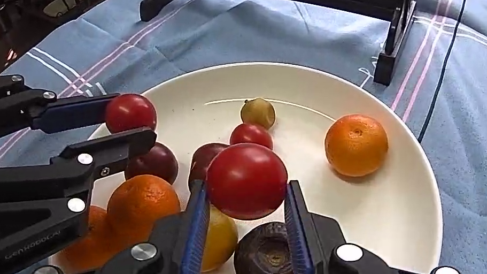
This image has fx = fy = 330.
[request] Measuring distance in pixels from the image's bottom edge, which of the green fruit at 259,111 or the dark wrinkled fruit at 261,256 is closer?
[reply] The dark wrinkled fruit.
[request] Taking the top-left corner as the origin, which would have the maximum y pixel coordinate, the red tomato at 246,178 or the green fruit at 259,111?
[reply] The red tomato.
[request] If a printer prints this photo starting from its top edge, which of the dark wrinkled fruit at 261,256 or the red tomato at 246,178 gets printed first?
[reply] The red tomato.
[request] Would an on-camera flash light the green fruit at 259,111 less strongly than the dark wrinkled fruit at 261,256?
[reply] Yes.
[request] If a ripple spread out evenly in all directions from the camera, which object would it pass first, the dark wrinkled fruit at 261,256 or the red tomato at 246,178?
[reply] The red tomato.
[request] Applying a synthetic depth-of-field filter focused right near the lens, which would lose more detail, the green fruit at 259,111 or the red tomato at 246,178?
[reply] The green fruit.
